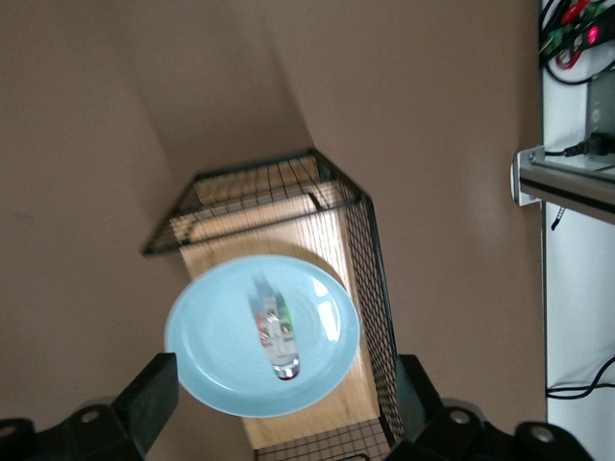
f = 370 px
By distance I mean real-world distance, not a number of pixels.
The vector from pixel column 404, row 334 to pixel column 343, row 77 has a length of 40 centimetres.
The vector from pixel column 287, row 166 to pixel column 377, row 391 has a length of 27 centimetres.
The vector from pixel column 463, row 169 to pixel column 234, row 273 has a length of 35 centimetres.
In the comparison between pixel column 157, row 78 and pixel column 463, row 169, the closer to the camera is pixel column 157, row 78.
